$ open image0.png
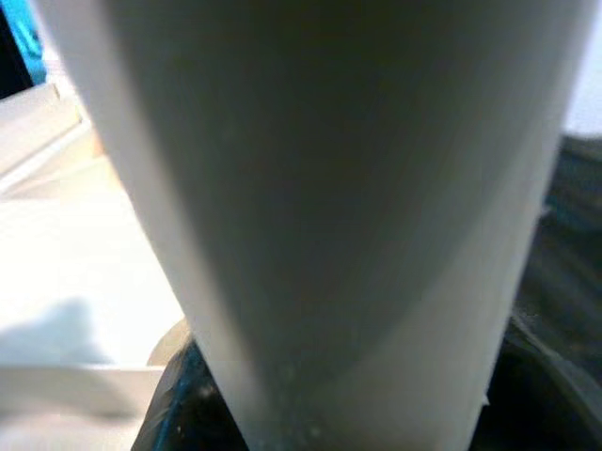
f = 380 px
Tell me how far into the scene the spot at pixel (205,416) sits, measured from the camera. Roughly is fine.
~2 inches
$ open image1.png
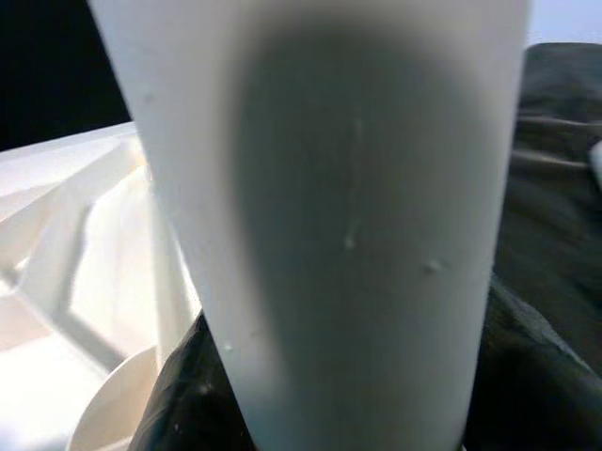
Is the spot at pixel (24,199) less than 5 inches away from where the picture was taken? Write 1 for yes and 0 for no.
0
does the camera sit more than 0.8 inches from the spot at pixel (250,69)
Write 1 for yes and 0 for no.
1
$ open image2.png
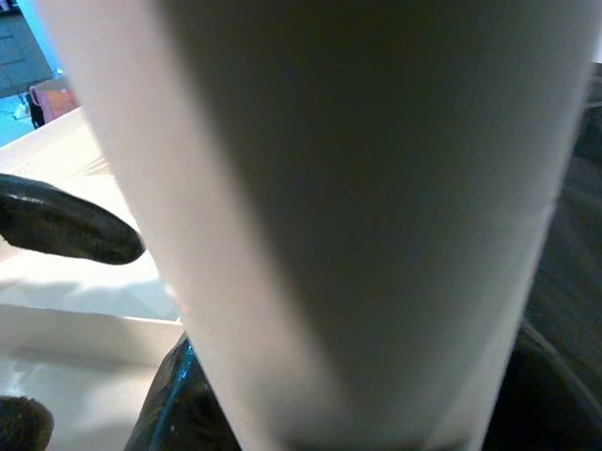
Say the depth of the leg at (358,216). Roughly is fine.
~2 inches
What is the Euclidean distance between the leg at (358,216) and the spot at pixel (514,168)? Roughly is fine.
~2 inches
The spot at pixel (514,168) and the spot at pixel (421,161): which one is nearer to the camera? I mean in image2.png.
The spot at pixel (421,161)
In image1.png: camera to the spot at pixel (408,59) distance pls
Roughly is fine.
~2 inches
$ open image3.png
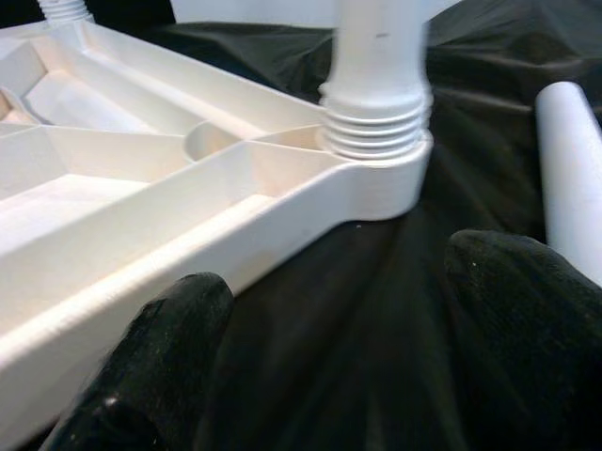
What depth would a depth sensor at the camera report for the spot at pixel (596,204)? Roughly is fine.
~6 inches
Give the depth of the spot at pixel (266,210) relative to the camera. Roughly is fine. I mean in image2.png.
~2 inches
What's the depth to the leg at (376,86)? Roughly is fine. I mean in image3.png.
~6 inches
